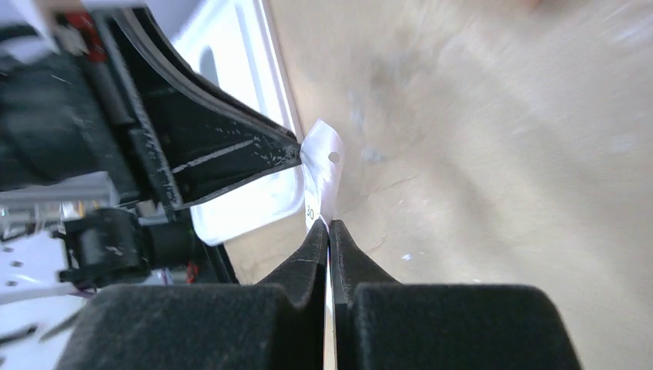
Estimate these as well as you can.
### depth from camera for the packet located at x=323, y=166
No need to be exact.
16 centimeters

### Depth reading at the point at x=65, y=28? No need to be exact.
13 centimeters

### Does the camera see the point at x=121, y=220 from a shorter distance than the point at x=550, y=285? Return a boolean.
false

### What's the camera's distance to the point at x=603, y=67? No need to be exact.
18 centimeters

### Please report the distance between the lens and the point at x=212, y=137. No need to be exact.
18 centimeters

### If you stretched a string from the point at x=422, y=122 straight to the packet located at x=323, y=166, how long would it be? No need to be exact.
12 centimeters

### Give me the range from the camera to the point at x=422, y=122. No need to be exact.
25 centimeters

